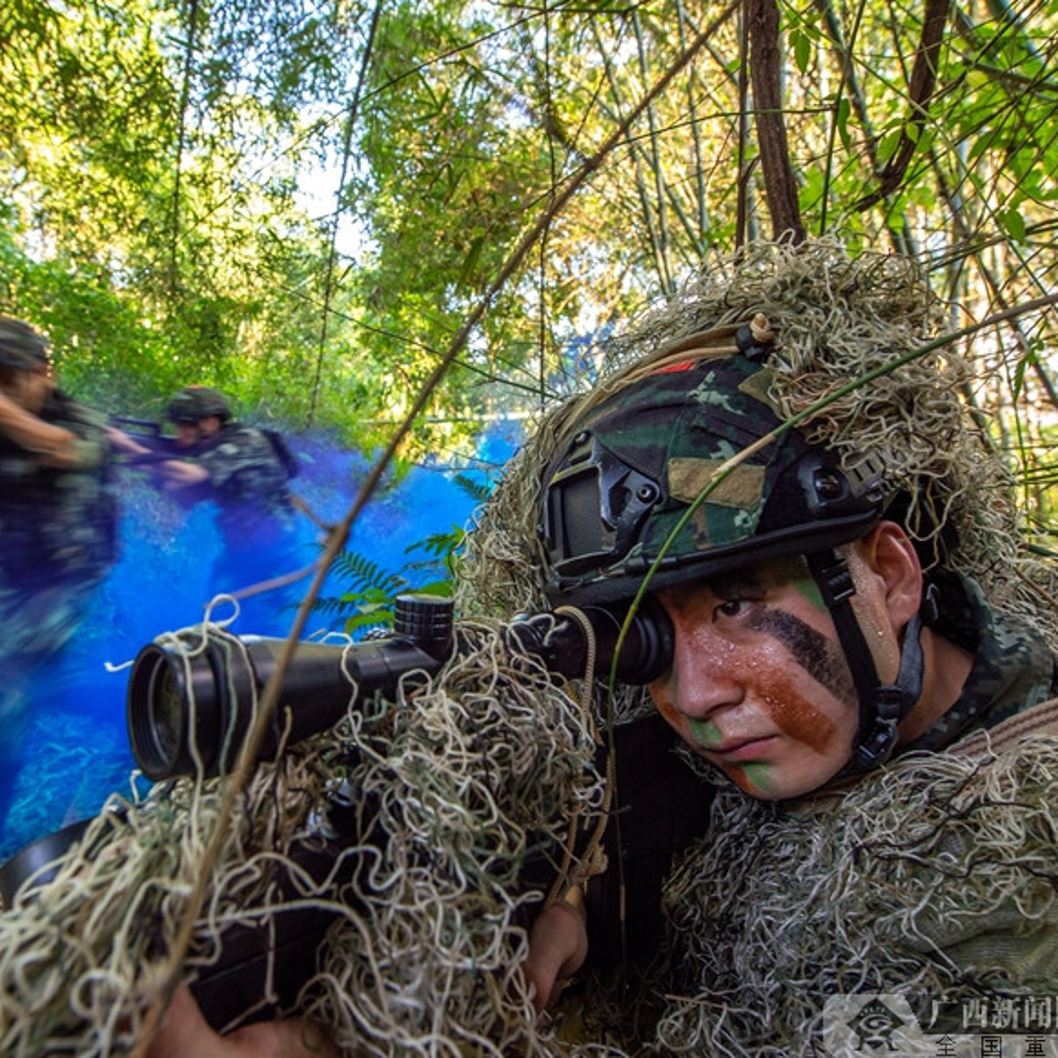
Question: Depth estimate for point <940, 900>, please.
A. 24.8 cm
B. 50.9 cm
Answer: B. 50.9 cm

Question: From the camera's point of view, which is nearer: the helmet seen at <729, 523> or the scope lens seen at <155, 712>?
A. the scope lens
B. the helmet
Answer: A. the scope lens

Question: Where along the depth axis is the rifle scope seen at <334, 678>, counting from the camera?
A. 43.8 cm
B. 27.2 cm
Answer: A. 43.8 cm

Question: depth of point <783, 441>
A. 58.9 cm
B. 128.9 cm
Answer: A. 58.9 cm

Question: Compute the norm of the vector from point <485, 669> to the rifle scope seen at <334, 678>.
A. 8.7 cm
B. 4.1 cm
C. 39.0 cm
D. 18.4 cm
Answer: A. 8.7 cm

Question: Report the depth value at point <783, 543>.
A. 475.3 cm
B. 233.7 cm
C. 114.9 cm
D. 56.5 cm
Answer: D. 56.5 cm

